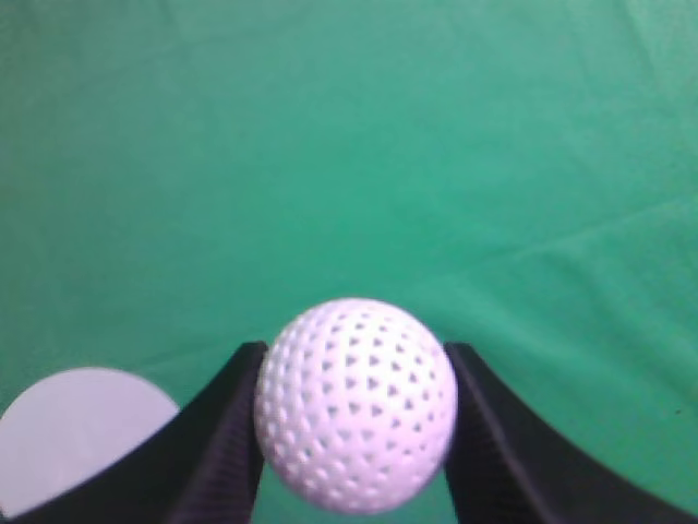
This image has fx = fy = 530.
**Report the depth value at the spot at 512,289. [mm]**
283 millimetres.

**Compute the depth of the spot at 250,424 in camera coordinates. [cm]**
9.4 centimetres.

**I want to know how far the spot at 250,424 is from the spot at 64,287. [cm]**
26.6 centimetres.

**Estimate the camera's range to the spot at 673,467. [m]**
0.276 metres.

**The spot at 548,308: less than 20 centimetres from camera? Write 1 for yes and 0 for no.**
0

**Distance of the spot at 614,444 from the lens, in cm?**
28.0 centimetres.

